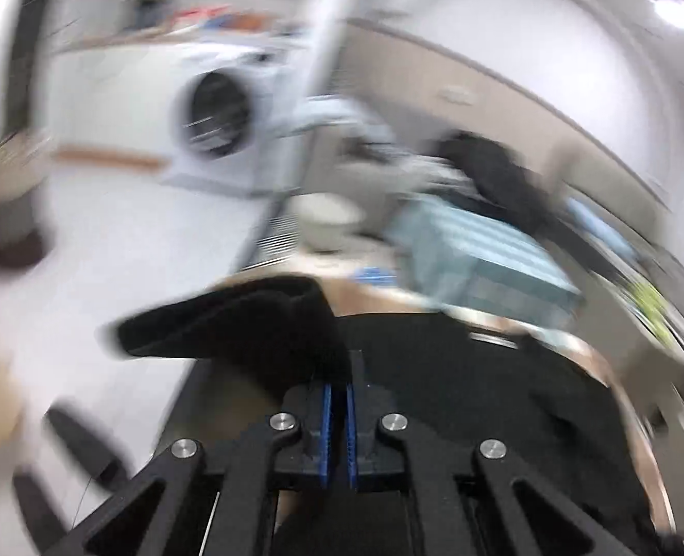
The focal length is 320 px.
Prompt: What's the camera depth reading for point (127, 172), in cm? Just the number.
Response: 175

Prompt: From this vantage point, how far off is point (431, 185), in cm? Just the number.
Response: 149

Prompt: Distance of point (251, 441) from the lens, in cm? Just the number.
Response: 7

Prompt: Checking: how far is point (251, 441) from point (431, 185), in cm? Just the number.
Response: 157

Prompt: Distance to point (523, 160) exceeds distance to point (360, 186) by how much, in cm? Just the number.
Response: 80

